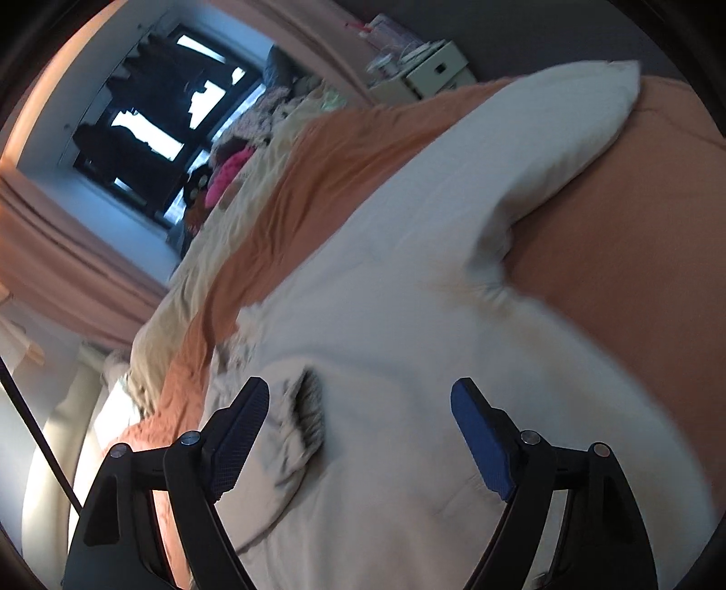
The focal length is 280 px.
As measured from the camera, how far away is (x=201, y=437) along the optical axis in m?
0.069

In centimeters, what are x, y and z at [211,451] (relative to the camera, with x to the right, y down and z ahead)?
(-4.2, 4.1, 6.4)

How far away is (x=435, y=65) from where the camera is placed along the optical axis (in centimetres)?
94.5

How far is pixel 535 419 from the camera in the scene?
163 millimetres

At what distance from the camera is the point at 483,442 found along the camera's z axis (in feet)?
0.264

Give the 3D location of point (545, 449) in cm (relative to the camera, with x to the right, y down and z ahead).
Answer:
(5.3, 4.1, 6.2)

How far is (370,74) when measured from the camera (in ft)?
3.516

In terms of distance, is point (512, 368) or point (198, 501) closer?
point (198, 501)

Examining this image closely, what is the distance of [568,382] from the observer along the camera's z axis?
0.156m

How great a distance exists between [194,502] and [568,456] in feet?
0.336

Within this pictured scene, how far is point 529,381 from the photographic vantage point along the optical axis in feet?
0.584

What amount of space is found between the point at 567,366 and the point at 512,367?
44 mm

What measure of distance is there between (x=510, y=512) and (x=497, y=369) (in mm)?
167

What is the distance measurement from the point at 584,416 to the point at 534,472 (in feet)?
0.441

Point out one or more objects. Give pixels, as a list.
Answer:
- gathered cuff [304, 422]
- shirt [408, 295]

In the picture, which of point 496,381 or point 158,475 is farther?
point 496,381

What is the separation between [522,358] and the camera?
189 mm
